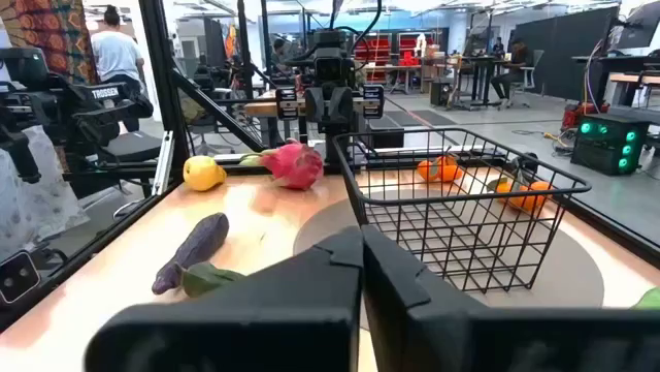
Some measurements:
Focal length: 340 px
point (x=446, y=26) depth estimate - 4.93 m.
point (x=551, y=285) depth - 0.36 m.
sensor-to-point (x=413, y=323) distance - 0.05 m.
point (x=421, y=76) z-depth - 5.16 m.
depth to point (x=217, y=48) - 3.34 m.
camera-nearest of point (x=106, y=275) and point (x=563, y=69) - Point (x=106, y=275).
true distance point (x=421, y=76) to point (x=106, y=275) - 5.35 m.
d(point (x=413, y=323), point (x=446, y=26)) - 5.68 m.
